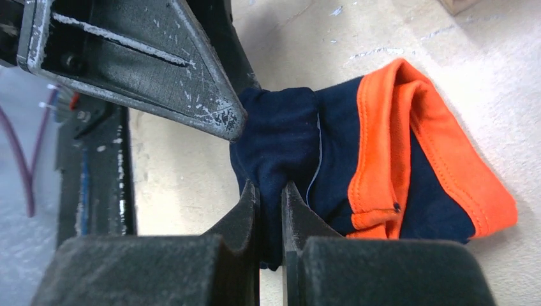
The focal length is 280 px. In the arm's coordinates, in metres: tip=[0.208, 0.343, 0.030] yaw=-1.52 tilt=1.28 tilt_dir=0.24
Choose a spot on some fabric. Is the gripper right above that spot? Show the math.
Fabric: at (363, 139)
Going straight down, the gripper lands at: (292, 192)
Offset right in the picture ≈ 0.051 m
Offset up in the picture ≈ 0.013 m
Picture right, in the arm's axes = (cos(yaw), sin(yaw)) = (cos(-1.52), sin(-1.52)) = (0.051, -0.999)
Picture up, in the arm's axes = (-sin(yaw), cos(yaw)) = (0.999, 0.051)
Move = offset right · picture right + offset up · picture up = 0.051 · (0.051, -0.999) + 0.013 · (0.999, 0.051) = (0.016, -0.050) m
Goal = tip + move = (0.208, 0.343) + (0.016, -0.050) = (0.224, 0.293) m
Distance to move = √(0.016² + (-0.050)²) = 0.052 m
Lined up (within 0.02 m)? 0.052 ≥ 0.02, so no
